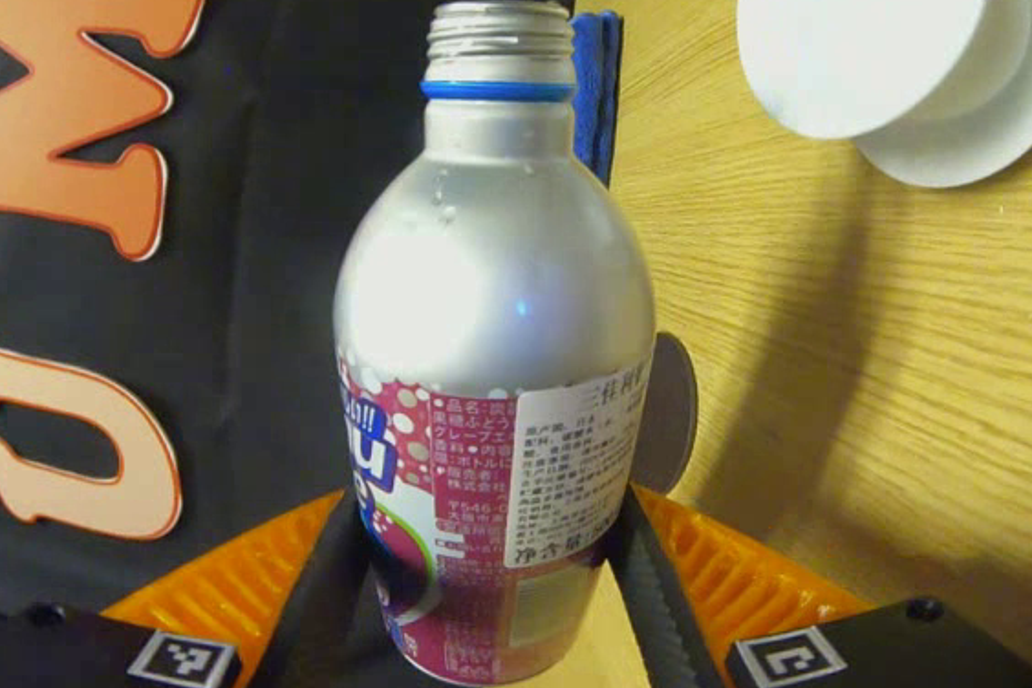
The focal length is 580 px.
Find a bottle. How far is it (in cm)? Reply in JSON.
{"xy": [496, 293], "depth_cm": 8.8}
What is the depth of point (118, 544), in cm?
54.5
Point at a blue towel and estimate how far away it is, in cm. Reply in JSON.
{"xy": [593, 24], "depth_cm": 40.9}
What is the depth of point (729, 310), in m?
0.22
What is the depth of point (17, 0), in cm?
44.1
